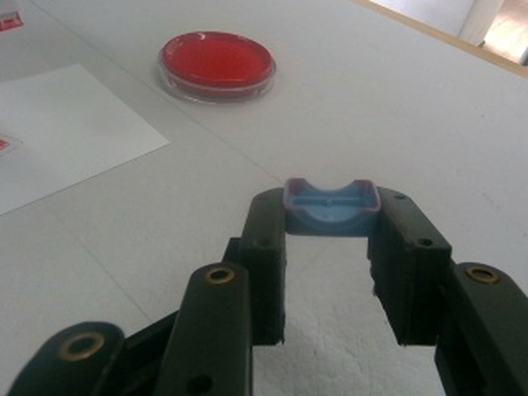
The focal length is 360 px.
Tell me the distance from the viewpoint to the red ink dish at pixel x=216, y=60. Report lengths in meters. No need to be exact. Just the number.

0.25

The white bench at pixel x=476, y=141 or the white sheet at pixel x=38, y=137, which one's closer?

white sheet

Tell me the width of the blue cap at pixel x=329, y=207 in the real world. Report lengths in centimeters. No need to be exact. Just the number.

1

